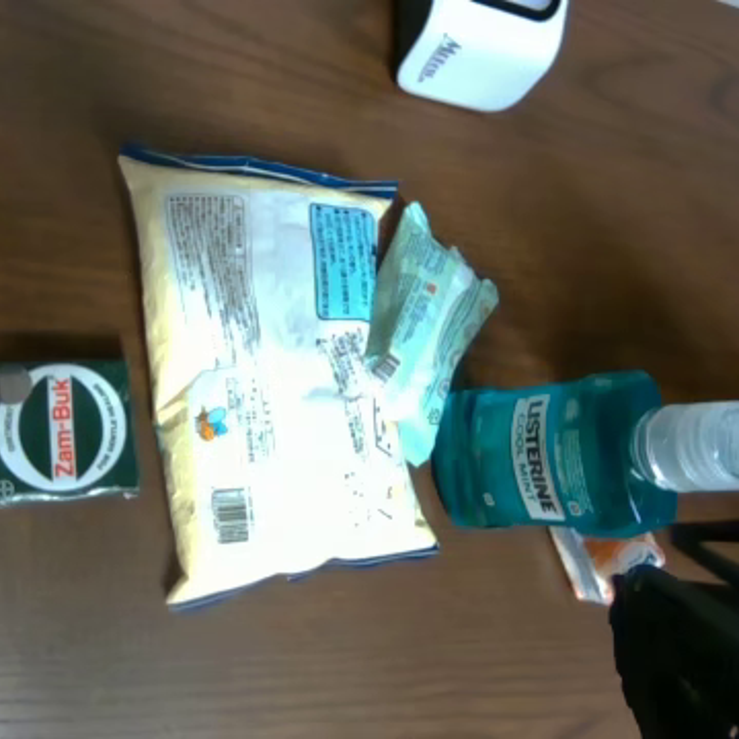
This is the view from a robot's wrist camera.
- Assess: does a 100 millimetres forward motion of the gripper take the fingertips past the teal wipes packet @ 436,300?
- no
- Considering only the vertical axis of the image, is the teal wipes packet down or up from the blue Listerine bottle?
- up
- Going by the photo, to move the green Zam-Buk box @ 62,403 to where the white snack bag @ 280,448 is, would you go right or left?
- right
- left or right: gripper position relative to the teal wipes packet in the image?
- left
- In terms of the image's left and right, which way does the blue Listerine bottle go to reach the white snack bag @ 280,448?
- left
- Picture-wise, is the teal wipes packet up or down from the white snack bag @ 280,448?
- up
